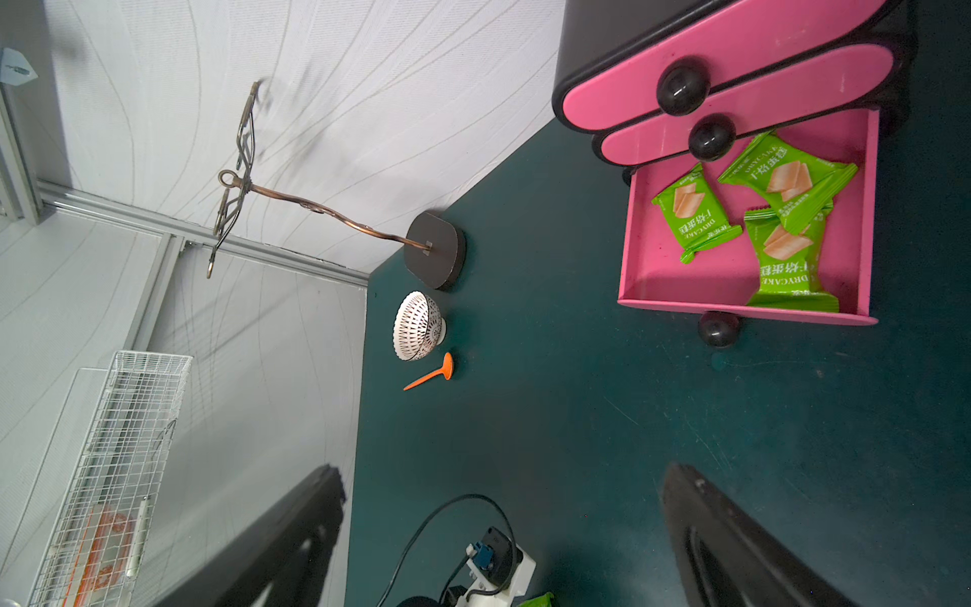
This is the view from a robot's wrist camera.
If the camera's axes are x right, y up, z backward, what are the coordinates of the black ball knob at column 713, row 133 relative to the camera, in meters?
(0.160, 0.110, -0.248)

